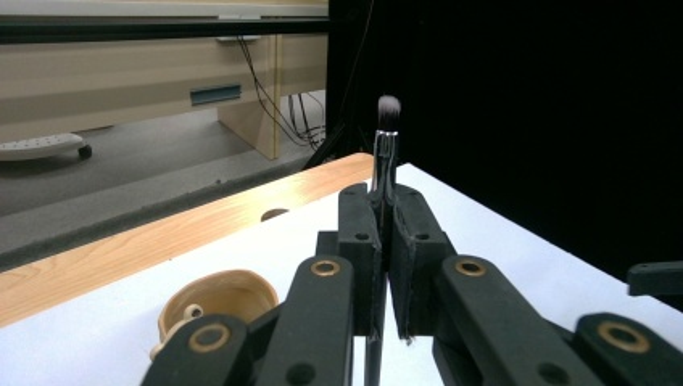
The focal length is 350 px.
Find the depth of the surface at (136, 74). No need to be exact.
4 feet
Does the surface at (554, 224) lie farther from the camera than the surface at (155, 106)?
no
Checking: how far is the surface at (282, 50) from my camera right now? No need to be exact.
5 feet
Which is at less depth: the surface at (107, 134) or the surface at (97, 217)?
the surface at (97, 217)
